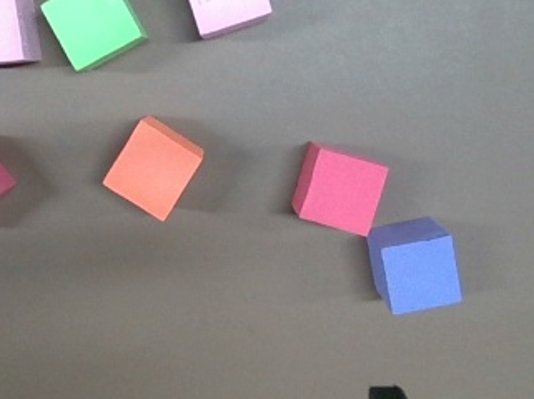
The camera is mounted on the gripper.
**Would choosing the orange block located at (158, 160) be an error if the request was for whichever of the orange block located at (158, 160) and the pink cube located at (340, 185) is further right in the image?**
yes

**If the orange block located at (158, 160) slid sideways at a constant speed, which way, right or left, would get it out of the photo later?**
right

**Moving leftward in the image from the pink cube located at (340, 185), is the gripper heading toward or away from the green block located at (95, 25)?**
toward

**To find the green block located at (95, 25) in a copy of this photo flipped top-to-bottom, should you look on the left or right?**
left

